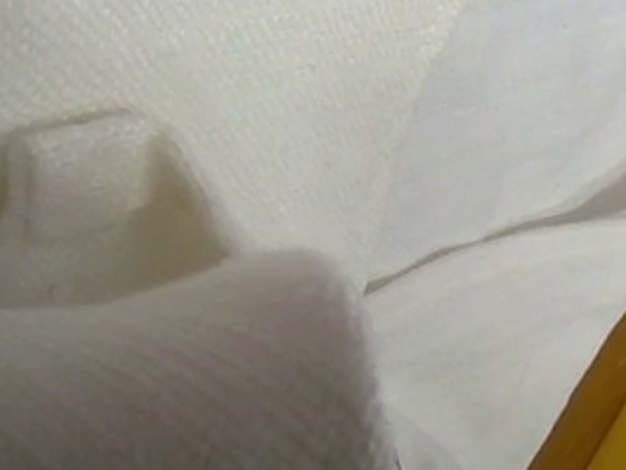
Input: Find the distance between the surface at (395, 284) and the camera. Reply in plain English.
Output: The surface at (395, 284) appears at a camera distance of 0.168 m.
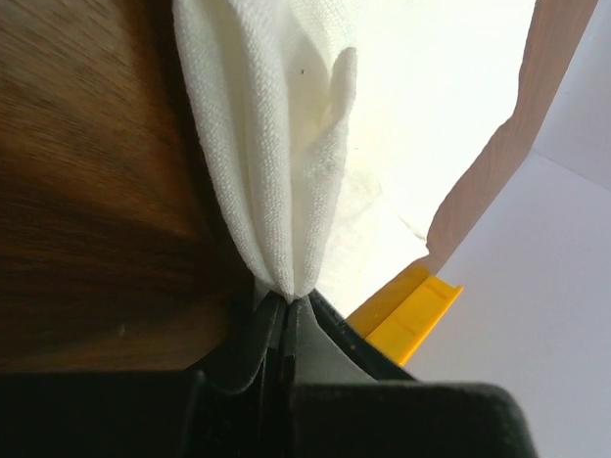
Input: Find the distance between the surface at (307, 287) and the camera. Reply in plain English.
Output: The surface at (307, 287) appears at a camera distance of 0.127 m.
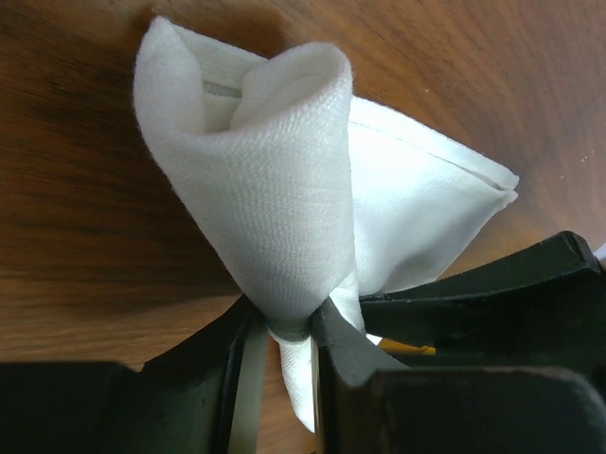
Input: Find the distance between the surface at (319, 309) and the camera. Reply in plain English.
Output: The surface at (319, 309) appears at a camera distance of 0.114 m.
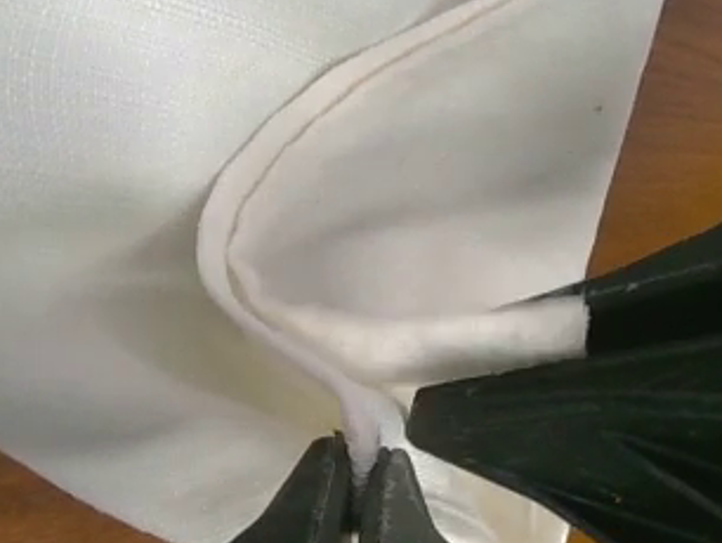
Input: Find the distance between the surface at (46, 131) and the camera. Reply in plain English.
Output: The surface at (46, 131) appears at a camera distance of 0.141 m.
